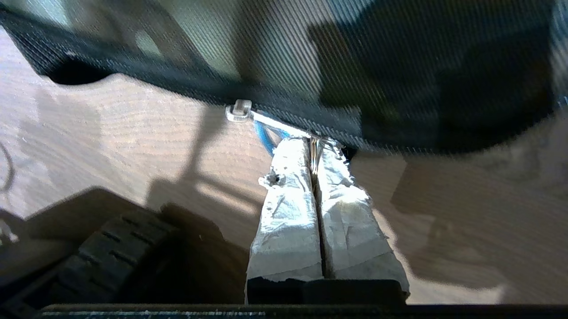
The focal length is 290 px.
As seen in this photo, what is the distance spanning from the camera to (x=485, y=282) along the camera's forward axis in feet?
0.925

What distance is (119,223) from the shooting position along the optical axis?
287mm

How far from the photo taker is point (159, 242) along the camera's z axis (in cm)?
28.4

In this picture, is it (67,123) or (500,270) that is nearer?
(500,270)

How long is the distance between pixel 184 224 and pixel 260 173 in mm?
128

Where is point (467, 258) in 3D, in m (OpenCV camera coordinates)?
(0.179, 0.096, 0.280)

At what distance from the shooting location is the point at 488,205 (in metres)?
0.259

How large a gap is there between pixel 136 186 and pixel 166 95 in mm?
130

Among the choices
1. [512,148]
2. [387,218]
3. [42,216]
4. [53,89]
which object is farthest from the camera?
[42,216]

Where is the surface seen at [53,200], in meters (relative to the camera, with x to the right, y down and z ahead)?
(-0.329, 0.055, 0.403)

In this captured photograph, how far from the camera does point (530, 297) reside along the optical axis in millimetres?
275

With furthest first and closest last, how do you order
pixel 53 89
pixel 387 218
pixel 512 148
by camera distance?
pixel 53 89, pixel 387 218, pixel 512 148

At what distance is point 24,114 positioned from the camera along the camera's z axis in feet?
1.209

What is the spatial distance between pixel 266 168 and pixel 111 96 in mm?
199

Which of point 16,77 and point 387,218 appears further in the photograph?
point 16,77

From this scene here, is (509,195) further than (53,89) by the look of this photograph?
No

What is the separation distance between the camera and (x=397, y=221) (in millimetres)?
287

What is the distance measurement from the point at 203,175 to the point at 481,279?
30.9 cm

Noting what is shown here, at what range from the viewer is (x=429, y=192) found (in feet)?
0.886

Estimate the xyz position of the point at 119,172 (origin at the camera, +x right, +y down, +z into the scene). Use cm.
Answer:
(-20.9, 1.4, 36.0)

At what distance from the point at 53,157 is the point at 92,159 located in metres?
0.066

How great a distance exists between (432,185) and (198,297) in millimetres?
322

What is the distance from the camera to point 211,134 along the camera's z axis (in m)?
0.307
